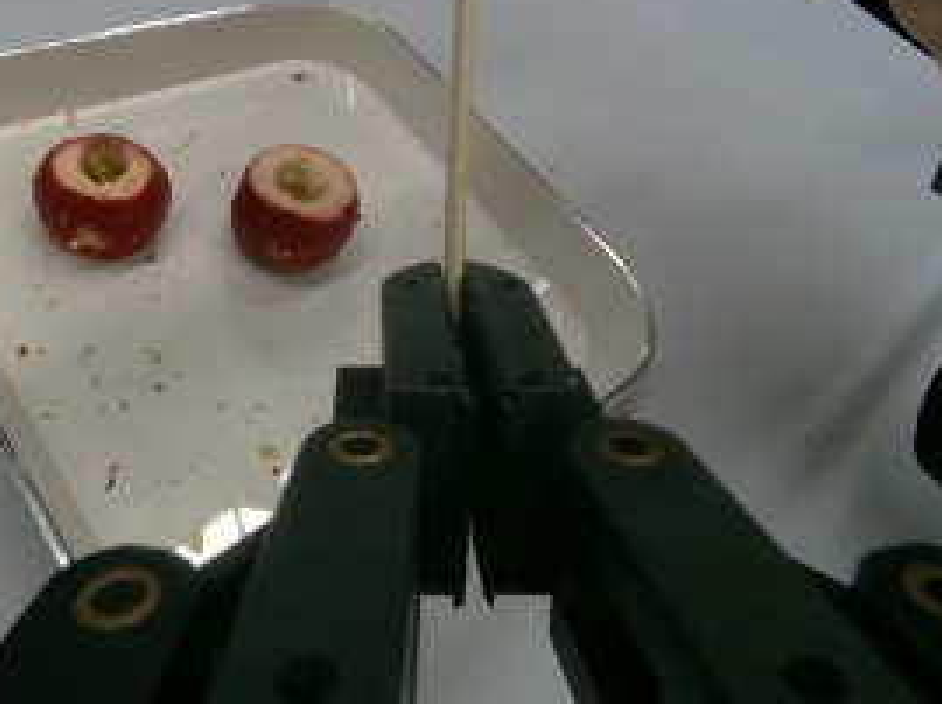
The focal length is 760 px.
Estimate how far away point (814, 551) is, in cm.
18.5
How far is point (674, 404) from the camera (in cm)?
20.2
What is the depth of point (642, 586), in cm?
5.5
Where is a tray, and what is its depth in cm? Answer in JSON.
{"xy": [145, 362], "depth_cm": 16.2}
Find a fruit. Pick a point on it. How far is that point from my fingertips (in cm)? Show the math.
Where the fingertips would meet: at (436, 334), depth ≈ 11.4 cm
Fruit: at (99, 183), depth ≈ 17.2 cm
Forward = object depth − fingertip depth = 17.2 − 11.4 = 5.8 cm
Right of the fingertips ≈ -7.1 cm
Down from the fingertips ≈ -3.0 cm
Straight-line distance = √(forward² + right² + down²) = √(5.8² + (-7.1)² + (-3.0)²) = 9.6 cm
